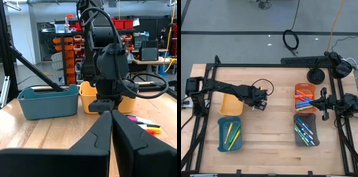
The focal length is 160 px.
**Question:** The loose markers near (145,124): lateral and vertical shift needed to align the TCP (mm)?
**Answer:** Right 139 millimeters; down 206 millimeters.

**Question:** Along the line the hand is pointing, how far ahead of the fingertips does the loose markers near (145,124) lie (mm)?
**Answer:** 305 millimeters.

